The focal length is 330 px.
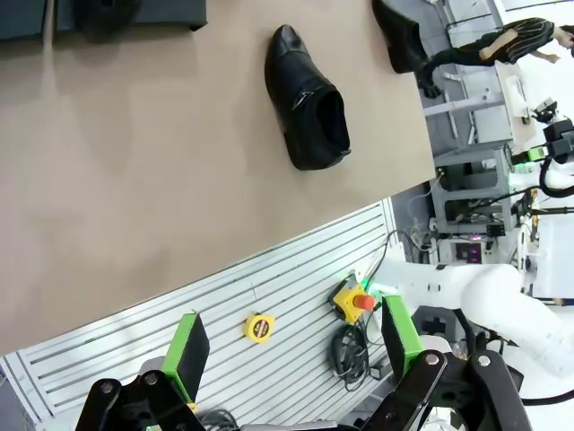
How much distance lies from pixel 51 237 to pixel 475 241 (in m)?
2.914

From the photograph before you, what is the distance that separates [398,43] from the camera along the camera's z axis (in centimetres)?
73.4

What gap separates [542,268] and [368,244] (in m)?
2.249

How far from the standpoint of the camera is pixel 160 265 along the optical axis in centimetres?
42.2

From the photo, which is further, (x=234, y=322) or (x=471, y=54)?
(x=471, y=54)

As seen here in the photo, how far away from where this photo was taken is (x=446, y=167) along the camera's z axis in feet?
8.451

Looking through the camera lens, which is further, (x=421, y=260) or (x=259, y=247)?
(x=421, y=260)

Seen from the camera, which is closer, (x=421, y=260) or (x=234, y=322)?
(x=234, y=322)

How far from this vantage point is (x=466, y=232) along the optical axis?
2.508 meters

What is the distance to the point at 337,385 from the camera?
2.723 feet

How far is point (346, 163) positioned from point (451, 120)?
3089mm

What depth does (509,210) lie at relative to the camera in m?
2.018

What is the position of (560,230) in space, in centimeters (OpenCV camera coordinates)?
(224.4, 7.5, 202.7)

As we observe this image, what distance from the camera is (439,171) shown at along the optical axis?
2.557m

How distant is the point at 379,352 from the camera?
3.037ft

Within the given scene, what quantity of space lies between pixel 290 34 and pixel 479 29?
3918mm

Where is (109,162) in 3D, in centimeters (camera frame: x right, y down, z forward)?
(-23.5, -7.6, 37.9)
